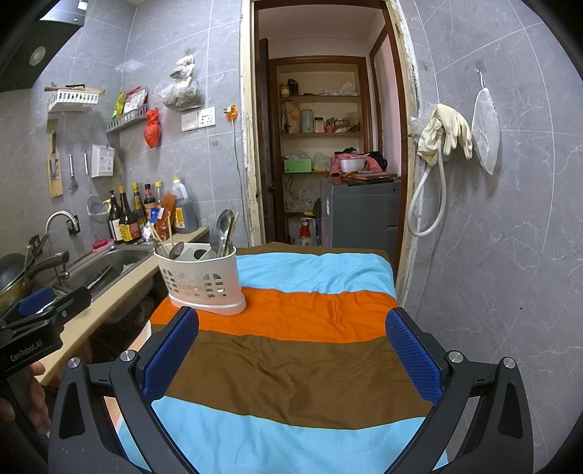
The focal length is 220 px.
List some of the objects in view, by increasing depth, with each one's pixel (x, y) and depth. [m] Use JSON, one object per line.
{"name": "white plastic utensil basket", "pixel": [213, 286], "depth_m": 0.394}
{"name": "metal spoon", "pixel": [228, 247], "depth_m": 0.406}
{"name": "metal spoon", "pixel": [223, 222], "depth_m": 0.409}
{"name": "metal spoon", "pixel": [176, 251], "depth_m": 0.425}
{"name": "stainless steel sink", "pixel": [111, 264], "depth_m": 0.771}
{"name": "red plastic bag", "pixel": [152, 131], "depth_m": 0.781}
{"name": "grey plastic jug", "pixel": [185, 221], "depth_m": 0.898}
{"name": "grey refrigerator", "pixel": [355, 213], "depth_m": 1.267}

